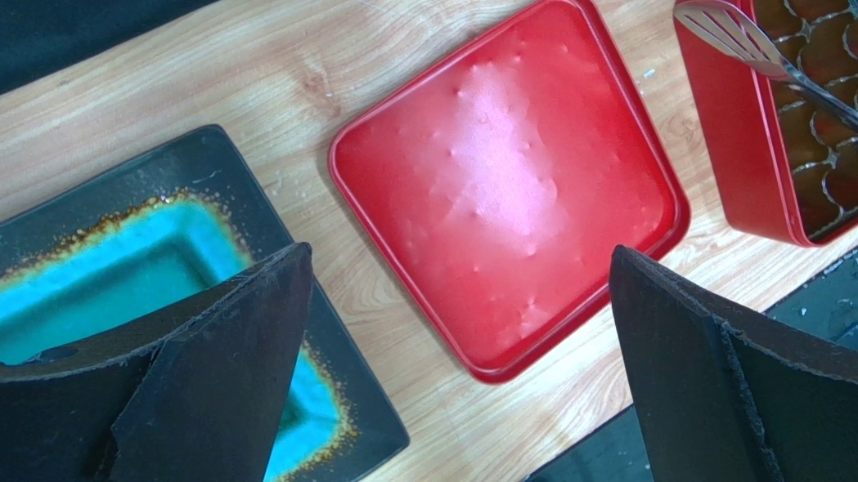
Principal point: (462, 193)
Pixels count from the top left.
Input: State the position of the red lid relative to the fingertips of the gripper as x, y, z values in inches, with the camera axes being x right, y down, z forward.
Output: [0.9, -1.3, 6.8]
